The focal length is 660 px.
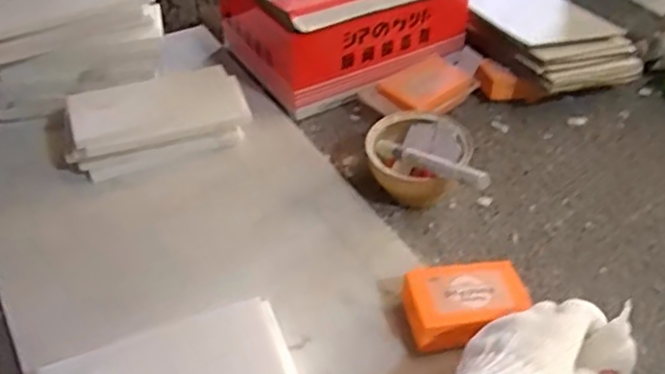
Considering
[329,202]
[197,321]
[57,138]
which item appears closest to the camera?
[197,321]

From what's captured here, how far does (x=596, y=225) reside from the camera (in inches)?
23.91

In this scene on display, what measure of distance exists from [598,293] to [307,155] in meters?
0.31

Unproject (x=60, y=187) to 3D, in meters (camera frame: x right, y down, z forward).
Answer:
(-0.261, -0.001, 0.682)

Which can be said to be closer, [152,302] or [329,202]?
[152,302]

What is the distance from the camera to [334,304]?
0.56m

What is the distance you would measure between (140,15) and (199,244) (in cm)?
25.2

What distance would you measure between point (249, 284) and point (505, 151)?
30.5cm

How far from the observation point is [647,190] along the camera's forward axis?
2.086ft

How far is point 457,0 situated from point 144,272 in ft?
1.47

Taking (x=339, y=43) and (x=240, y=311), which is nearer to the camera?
(x=240, y=311)

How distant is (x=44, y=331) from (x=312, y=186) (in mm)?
254

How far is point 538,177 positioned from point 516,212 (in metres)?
0.06

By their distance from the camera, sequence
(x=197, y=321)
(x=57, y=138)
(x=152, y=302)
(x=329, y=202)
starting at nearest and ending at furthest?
1. (x=197, y=321)
2. (x=152, y=302)
3. (x=329, y=202)
4. (x=57, y=138)

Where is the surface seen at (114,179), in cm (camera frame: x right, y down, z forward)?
(-20.8, -0.9, 67.6)

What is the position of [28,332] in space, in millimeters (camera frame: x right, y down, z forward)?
(-237, 114, 565)

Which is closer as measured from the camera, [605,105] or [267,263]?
[267,263]

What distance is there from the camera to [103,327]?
56.4cm

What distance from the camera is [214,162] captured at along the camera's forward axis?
2.172ft

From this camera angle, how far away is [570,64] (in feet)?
2.34

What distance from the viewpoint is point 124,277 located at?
1.925 ft

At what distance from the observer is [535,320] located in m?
0.42

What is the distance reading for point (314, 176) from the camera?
2.175 ft
